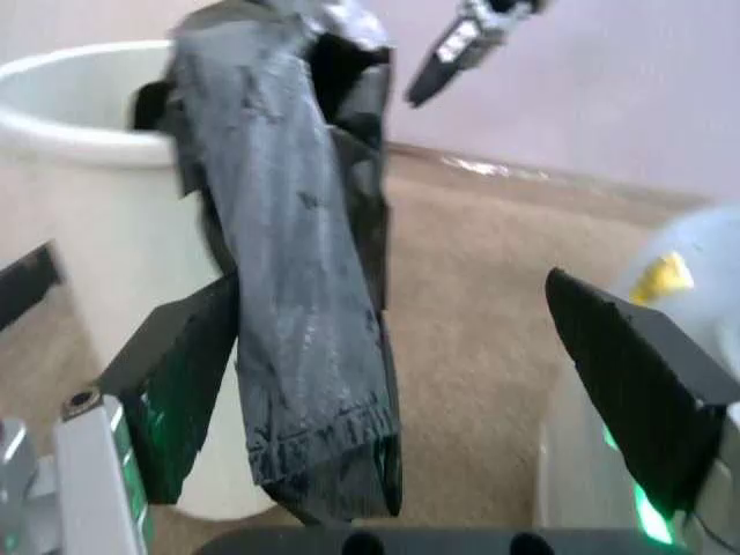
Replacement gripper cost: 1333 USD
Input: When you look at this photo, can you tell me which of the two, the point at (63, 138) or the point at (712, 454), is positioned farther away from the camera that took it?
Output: the point at (63, 138)
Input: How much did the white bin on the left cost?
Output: I can't tell what the bin cost from the photo.
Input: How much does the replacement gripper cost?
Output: 1333 USD
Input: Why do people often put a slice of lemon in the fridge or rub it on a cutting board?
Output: Lemon helps reduce unpleasant smells.
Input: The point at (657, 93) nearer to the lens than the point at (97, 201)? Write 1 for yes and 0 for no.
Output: 0
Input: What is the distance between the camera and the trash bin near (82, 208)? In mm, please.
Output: 194 mm
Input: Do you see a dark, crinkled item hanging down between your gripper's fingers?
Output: Yes, a dark, crinkled item is hanging there.
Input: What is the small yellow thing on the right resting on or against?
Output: It is on or against the pale, rounded container on the right.
